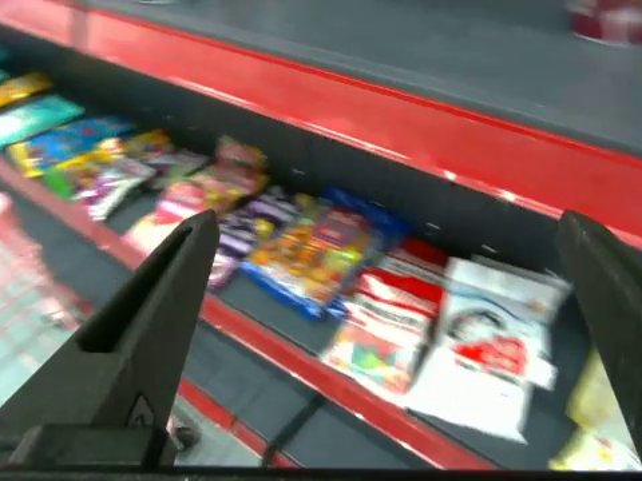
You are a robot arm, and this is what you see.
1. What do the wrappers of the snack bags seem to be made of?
Thin, flexible plastic
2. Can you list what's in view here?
There are colorful snack or candy bags, dark shelves with red edges, part of a reddish wire basket or cart, and dark gripper fingers.
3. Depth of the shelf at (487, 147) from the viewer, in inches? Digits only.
9
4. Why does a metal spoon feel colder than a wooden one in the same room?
Metal conducts heat away from your hand faster than wood does, so it feels colder even at the same temperature.
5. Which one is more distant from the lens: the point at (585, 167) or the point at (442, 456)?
point at (442, 456)
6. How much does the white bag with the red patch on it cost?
I can't tell its price from the photo.
